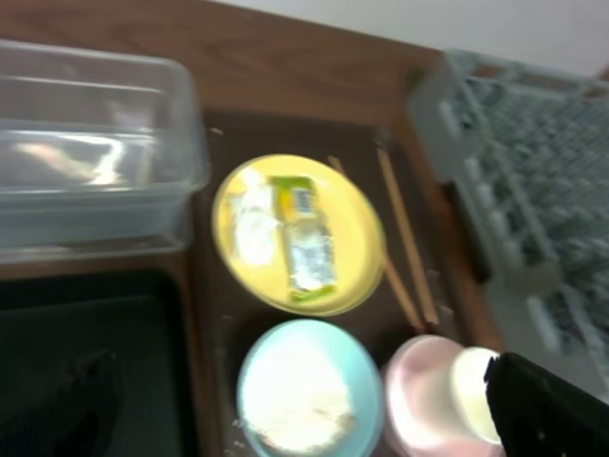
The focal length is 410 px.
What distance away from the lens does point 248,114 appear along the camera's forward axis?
1.610ft

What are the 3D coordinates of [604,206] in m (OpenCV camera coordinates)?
(0.481, -0.036, 0.654)

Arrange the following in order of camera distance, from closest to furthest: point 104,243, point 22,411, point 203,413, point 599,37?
point 22,411 → point 203,413 → point 104,243 → point 599,37

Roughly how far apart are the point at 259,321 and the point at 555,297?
0.312 m

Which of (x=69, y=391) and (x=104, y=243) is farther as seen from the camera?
(x=104, y=243)

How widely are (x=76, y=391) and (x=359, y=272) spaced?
379mm

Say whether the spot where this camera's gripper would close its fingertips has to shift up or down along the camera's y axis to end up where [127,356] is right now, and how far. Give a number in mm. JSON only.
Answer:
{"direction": "down", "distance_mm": 68}

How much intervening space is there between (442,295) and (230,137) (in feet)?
1.000

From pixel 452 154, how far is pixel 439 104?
76mm

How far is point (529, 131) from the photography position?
0.651 metres

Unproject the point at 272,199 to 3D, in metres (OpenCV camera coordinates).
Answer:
(-0.033, -0.030, 0.428)

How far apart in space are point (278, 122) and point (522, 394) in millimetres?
463

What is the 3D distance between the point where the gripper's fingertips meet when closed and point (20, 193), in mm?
260

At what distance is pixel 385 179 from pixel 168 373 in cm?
34.4

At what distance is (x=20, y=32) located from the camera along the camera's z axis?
17.30 inches

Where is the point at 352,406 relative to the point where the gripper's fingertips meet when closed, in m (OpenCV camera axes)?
(0.043, 0.123, 0.265)

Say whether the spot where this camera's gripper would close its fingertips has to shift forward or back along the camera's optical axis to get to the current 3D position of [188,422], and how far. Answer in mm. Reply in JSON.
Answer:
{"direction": "forward", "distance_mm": 224}

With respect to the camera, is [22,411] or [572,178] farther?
[572,178]

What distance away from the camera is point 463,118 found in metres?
0.533

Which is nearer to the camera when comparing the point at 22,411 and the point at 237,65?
the point at 22,411

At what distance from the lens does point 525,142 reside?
64.0 centimetres

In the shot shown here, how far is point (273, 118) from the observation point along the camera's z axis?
501mm

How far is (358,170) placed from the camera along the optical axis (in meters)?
0.523

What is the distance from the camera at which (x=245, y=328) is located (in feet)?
1.230

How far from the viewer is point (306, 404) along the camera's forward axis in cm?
36.0

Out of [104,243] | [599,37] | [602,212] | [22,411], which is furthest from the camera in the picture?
[599,37]

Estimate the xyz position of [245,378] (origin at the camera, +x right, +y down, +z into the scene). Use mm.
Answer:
(-47, 121, 331)
